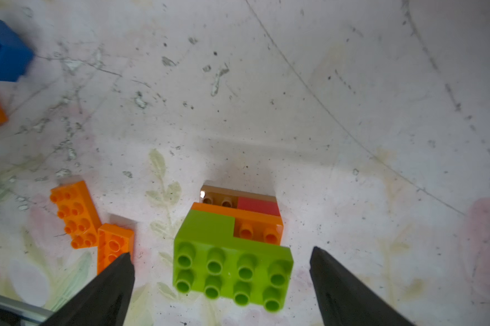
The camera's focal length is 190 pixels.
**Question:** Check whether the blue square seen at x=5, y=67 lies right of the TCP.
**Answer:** No

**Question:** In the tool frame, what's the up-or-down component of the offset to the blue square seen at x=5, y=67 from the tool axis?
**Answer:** Up 8 centimeters

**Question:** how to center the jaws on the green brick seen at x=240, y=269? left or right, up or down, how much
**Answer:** Right 1 centimeter and down 0 centimeters

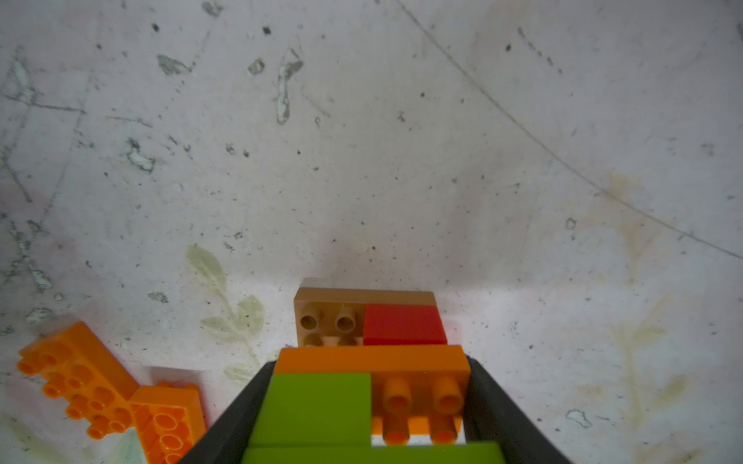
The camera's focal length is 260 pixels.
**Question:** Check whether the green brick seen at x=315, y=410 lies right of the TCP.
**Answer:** No

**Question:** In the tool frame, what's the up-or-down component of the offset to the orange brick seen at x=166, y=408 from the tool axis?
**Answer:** Down 6 centimeters

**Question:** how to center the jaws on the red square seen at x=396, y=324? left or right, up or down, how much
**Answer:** Right 1 centimeter and up 1 centimeter

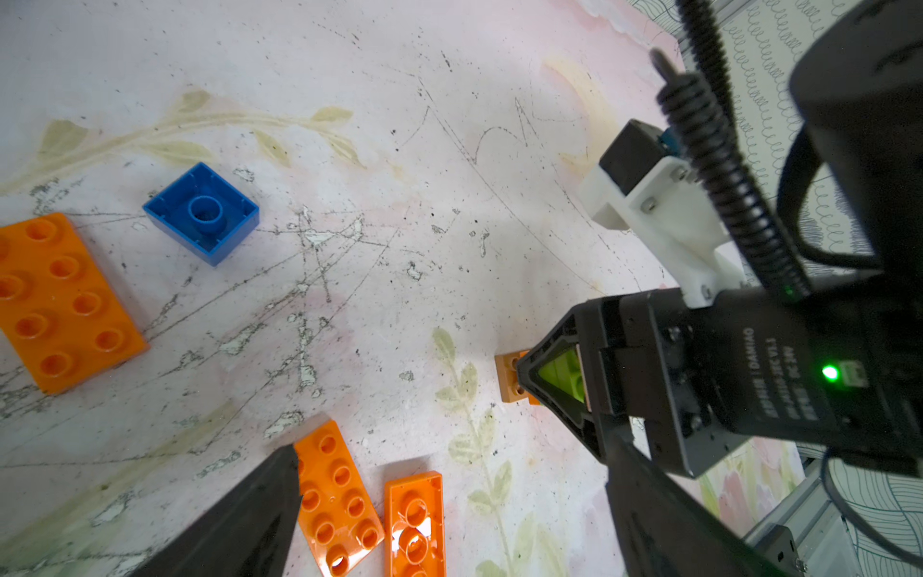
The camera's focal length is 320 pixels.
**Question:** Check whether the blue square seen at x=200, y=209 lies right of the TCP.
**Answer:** No

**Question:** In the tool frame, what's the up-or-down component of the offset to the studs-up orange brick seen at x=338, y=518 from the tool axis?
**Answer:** Down 8 centimeters

